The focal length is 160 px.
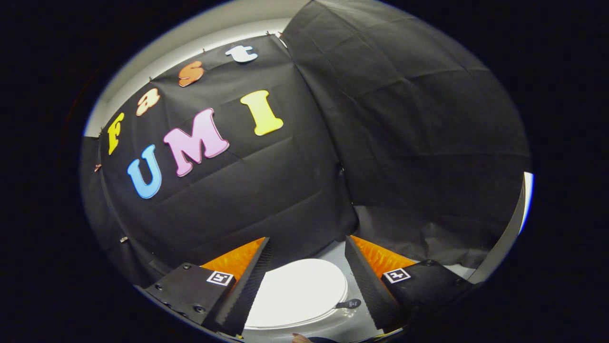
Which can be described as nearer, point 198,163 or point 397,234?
point 198,163

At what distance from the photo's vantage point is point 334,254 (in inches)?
36.58

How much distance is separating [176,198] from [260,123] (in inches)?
26.25

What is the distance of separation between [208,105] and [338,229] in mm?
1173

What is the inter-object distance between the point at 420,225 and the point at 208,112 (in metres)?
1.293

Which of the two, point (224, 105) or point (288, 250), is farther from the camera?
point (288, 250)

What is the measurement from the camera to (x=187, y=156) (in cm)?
62.8

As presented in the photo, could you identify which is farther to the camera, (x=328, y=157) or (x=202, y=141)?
(x=328, y=157)

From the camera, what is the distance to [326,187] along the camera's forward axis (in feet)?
2.876

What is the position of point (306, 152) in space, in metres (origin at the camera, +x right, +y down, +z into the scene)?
(-0.014, -0.157, 0.819)

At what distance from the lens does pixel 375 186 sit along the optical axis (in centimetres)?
77.7

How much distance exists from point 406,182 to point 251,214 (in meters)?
0.767

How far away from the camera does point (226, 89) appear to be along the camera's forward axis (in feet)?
2.168

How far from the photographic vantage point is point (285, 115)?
0.770 m

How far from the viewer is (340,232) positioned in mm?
972

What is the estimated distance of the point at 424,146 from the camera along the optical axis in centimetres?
46.5

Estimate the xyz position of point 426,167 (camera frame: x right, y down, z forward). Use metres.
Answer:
(0.467, -0.048, 0.493)
